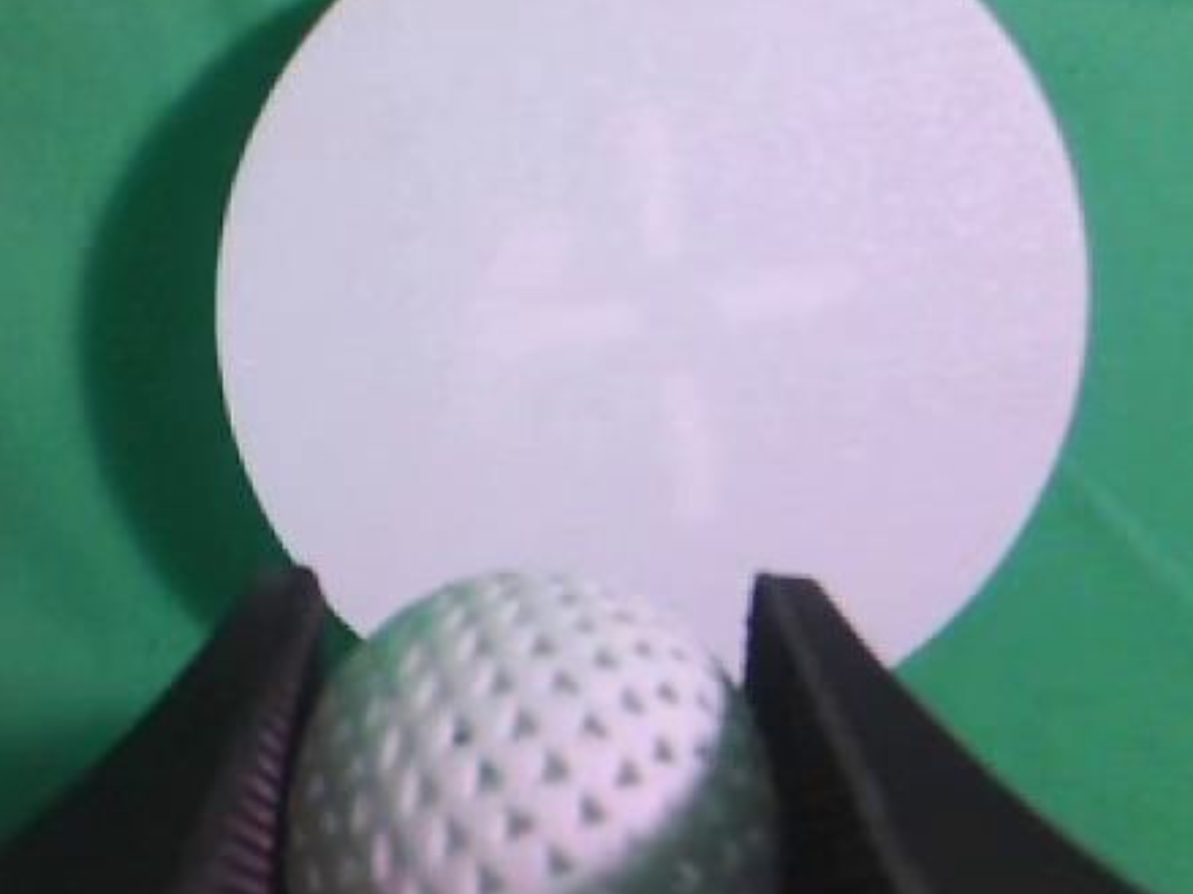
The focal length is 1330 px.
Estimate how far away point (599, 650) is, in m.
0.099
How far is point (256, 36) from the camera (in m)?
0.192
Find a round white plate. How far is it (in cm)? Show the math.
Location: (656, 267)
Endpoints: (228, 213), (1085, 302)
Size in the image = sqrt((1085 - 228)**2 + (302 - 213)**2) = 862 px
Physical size ~ 11.9 cm
Distance from the camera = focal length * physical size / size in the image = 1330 * 11.9 / 862 = 18.4 cm
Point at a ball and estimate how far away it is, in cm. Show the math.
Location: (533, 811)
Endpoints: (292, 801), (773, 801)
Size in the image = 773 - 292 = 481 px
Physical size ~ 3.5 cm
Distance from the camera = focal length * physical size / size in the image = 1330 * 3.5 / 481 = 9.7 cm
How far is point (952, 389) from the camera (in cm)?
18.8
